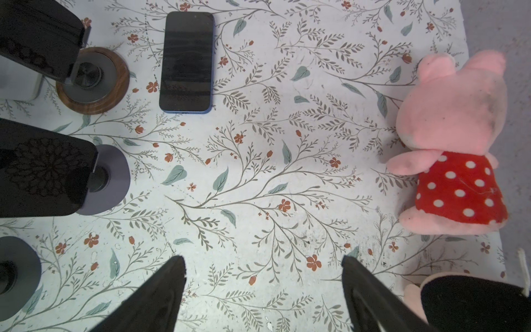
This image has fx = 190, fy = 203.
Please say if the phone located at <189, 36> is on the left or right of the tool. Tell me briefly.
=> Left for the phone.
What left/right and up/down correction puts the pink plush toy located at <450, 119> dead ahead of the jaws? Answer in a sentence.
=> Move 8.0 inches to the right and 1.4 inches up.
Range to the pink plush toy located at <450, 119>? Tell me briefly.
=> Close to 7.8 inches.
Along the line the hand is pointing, how far ahead of the fingertips does the phone lie? Tell me briefly.
=> Looks like 10.2 inches.
In the wrist camera image, does the gripper need to move up or down to point straight at the phone? Answer in a sentence.
=> Go up.
